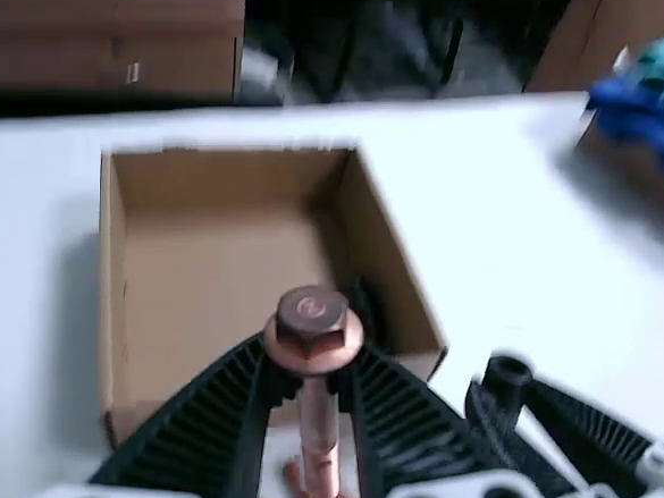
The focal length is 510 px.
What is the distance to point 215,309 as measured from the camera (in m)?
0.279

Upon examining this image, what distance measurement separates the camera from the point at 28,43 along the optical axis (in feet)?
2.623

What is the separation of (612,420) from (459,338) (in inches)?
4.59

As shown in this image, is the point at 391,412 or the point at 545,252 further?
the point at 545,252

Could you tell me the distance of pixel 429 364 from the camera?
23.7 centimetres

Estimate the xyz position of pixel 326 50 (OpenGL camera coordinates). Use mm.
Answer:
(-16, 565, -1471)

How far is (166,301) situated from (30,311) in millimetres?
64

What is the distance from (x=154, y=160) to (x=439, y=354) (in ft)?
0.588

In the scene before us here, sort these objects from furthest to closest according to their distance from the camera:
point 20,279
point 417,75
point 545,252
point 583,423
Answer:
1. point 417,75
2. point 545,252
3. point 20,279
4. point 583,423

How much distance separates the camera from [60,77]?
0.861m

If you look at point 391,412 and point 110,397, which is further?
point 110,397

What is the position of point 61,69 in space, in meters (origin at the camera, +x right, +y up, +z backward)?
(-0.446, 0.296, -0.850)

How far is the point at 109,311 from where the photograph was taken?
0.213 m

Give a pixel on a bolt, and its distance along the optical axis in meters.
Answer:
(311, 327), 0.109 meters

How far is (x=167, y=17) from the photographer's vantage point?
2.786 ft

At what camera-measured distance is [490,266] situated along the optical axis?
1.143ft

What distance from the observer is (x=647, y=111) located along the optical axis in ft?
1.318

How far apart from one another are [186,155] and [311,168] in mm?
73
